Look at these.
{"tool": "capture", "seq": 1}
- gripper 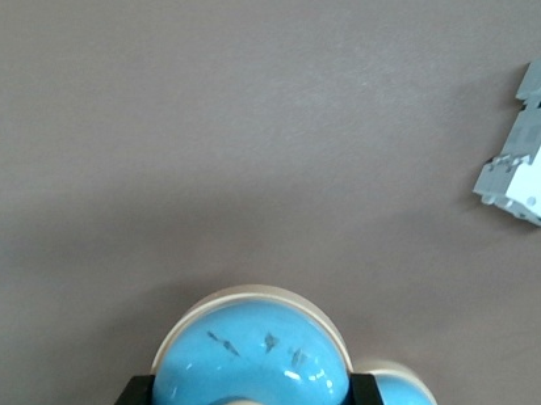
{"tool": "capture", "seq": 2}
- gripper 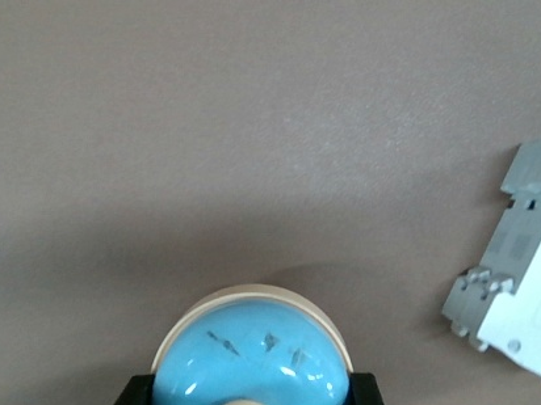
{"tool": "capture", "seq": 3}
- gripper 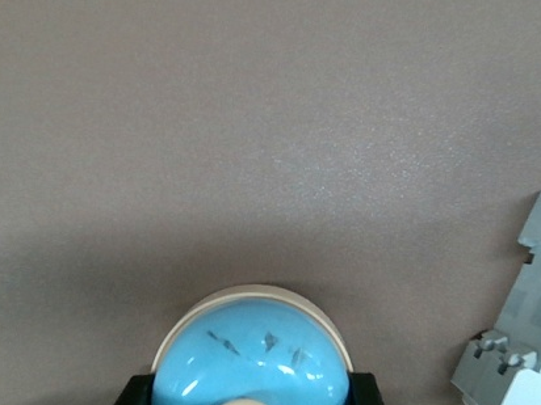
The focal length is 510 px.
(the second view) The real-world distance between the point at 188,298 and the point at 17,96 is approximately 9.8 cm.
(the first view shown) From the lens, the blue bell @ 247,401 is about 12.7 cm away.
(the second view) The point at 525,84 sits 19.1 cm from the camera.
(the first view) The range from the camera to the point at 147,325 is 25.7 cm.
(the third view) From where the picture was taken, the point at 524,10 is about 17.2 cm away.
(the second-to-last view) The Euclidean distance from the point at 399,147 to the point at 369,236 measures 3.6 cm.
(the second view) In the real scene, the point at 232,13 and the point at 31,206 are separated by 10.3 cm, point to point.
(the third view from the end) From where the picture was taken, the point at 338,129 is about 25.3 cm away.
